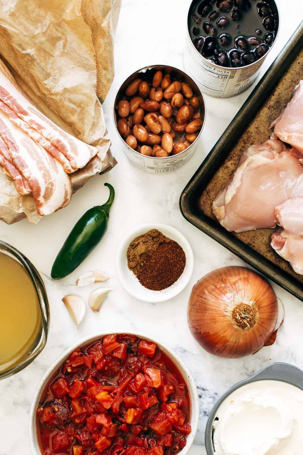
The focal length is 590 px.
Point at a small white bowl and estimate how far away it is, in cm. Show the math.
Position in the image: (134, 280)
Endpoints: (126, 290), (184, 237)
Size in pixels = sqrt((184 - 126)^2 + (290 - 237)^2) = 79 px
True size: about 6.9 cm
Distance from the camera = focal length * true size / size in pixels = 590 * 6.9 / 79 = 51.5 cm
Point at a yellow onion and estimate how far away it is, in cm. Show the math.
Position in the image: (233, 312)
Endpoints: (195, 285), (274, 341)
Size in pixels = sqrt((274 - 195)^2 + (341 - 285)^2) = 97 px
True size: about 8.2 cm
Distance from the camera = focal length * true size / size in pixels = 590 * 8.2 / 97 = 49.9 cm
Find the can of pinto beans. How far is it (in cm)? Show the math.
Position in the image: (178, 137)
Endpoints: (156, 65), (160, 173)
Size in pixels = sqrt((160 - 156)^2 + (173 - 65)^2) = 108 px
True size: about 9.1 cm
Distance from the camera = focal length * true size / size in pixels = 590 * 9.1 / 108 = 49.7 cm
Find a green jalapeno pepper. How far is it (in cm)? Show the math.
Position in the image: (83, 238)
Endpoints: (54, 279), (114, 189)
Size in pixels = sqrt((114 - 54)^2 + (279 - 189)^2) = 108 px
True size: about 9.5 cm
Distance from the camera = focal length * true size / size in pixels = 590 * 9.5 / 108 = 51.9 cm
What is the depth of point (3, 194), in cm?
49.4
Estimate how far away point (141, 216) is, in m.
0.543
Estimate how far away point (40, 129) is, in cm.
49.7
